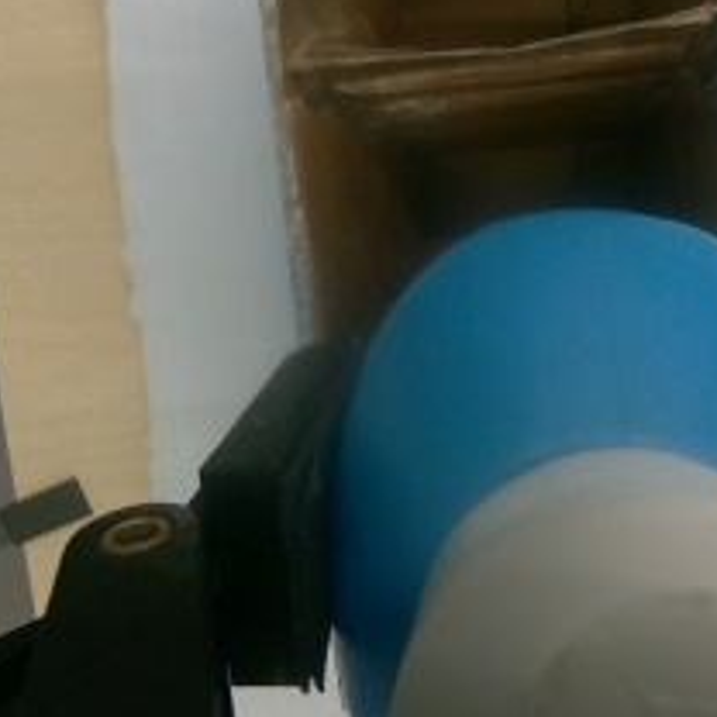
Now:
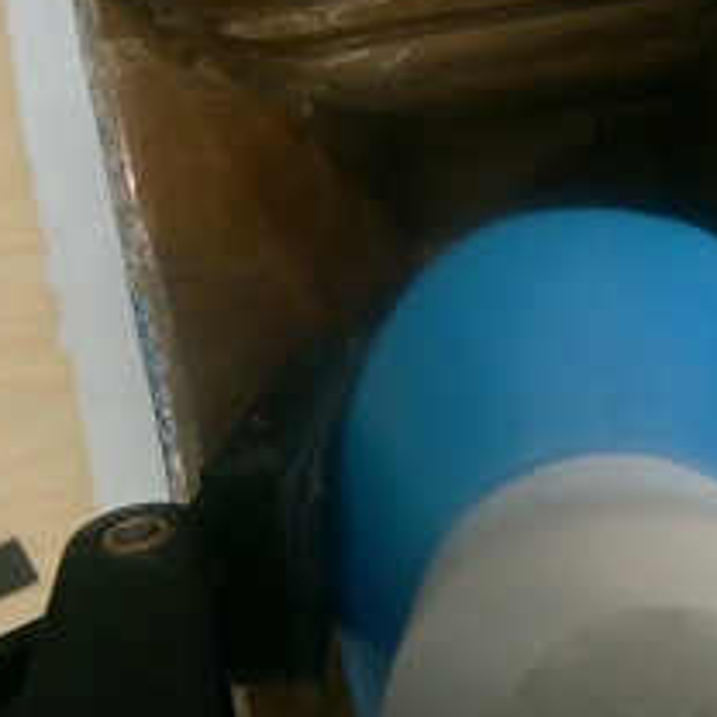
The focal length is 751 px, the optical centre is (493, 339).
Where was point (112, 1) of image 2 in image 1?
[287, 75]
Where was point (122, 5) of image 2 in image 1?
[291, 76]
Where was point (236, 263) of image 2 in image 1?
[339, 240]
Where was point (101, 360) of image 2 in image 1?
[164, 327]
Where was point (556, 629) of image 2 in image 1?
moved
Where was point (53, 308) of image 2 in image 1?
[124, 283]
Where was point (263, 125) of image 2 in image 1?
[351, 150]
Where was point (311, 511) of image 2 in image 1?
on the gripper
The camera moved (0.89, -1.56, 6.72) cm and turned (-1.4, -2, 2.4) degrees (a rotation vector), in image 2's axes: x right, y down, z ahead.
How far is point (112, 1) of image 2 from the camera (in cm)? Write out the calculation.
Match in image 1: (287, 75)
Lens distortion: small
Corrected for the turn = (287, 75) rotated by (1.4, 2, -2.4) degrees = (302, 65)
Shift in x = 302 - 112 = 190 px
Pixels from centre = 302 - 493 = -191 px
Depth = (focal length * move right - pixels from centre * move ahead) / shift = (751 * 0.89 - (-191) * 6.72) / 190 = (668.39 - (-1283.52)) / 190 = 1951.91 / 190 = 10.3 cm
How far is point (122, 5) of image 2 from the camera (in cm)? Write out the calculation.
Match in image 1: (291, 76)
Lens distortion: small
Corrected for the turn = (291, 76) rotated by (1.4, 2, -2.4) degrees = (306, 66)
Shift in x = 306 - 122 = 184 px
Pixels from centre = 306 - 493 = -187 px
Depth = (focal length * move right - pixels from centre * move ahead) / shift = (751 * 0.89 - (-187) * 6.72) / 184 = (668.39 - (-1256.64)) / 184 = 1925.03 / 184 = 10.5 cm
